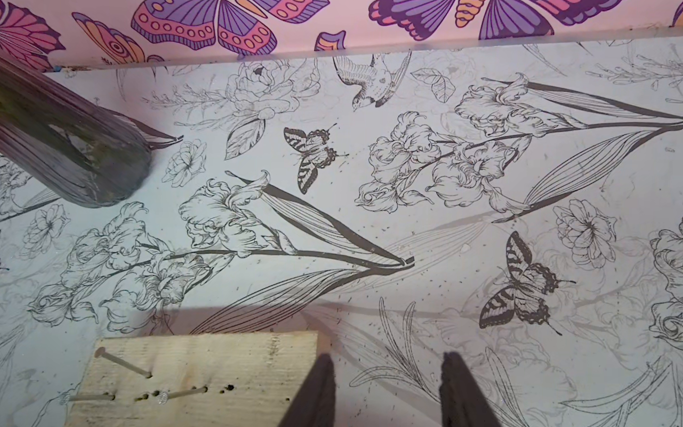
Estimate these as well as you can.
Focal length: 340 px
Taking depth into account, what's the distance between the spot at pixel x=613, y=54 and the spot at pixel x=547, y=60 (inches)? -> 3.1 in.
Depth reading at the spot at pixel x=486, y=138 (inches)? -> 14.2 in.
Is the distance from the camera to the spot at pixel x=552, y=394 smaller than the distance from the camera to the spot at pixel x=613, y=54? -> Yes.
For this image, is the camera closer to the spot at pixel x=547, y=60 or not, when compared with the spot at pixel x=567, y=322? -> No.
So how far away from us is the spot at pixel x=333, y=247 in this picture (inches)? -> 14.0 in.
